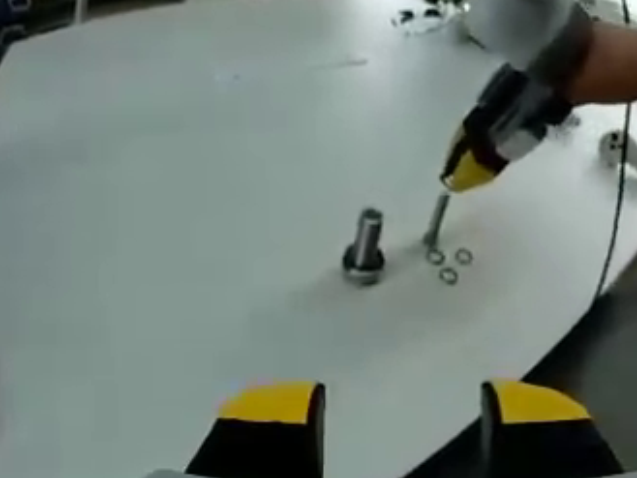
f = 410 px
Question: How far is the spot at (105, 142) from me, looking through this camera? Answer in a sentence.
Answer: The depth of the spot at (105, 142) is 48.3 cm.

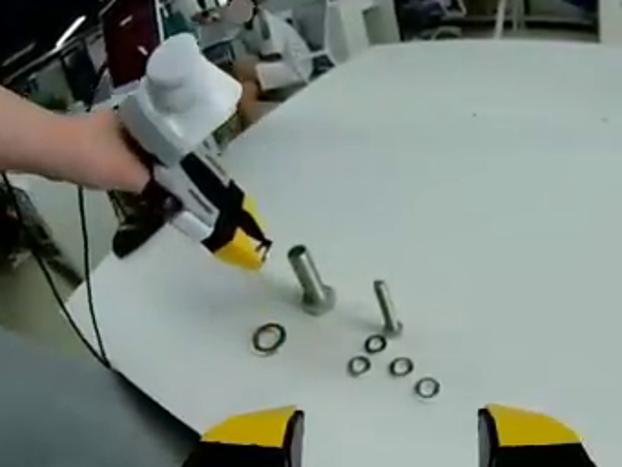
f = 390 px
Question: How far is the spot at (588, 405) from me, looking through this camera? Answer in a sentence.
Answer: The depth of the spot at (588, 405) is 19.8 cm.

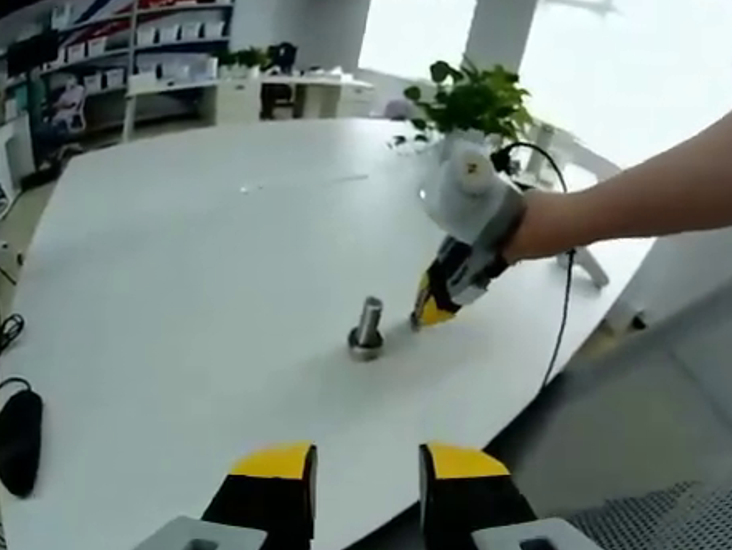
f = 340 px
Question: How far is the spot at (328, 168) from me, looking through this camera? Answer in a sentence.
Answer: The depth of the spot at (328, 168) is 78.3 cm.

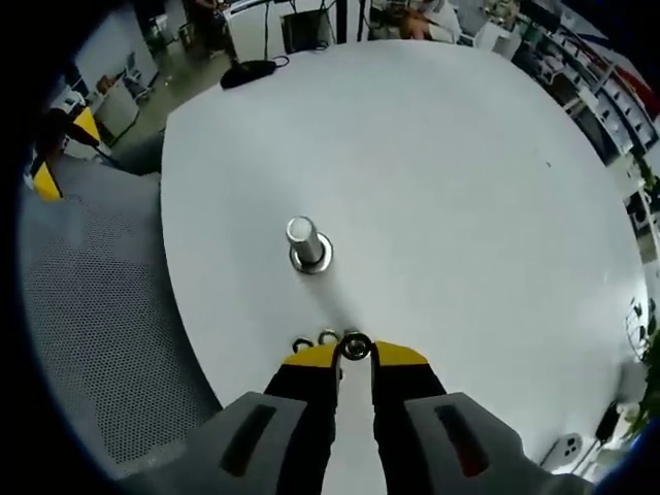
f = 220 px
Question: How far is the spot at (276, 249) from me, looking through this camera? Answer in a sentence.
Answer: The depth of the spot at (276, 249) is 19.8 cm.

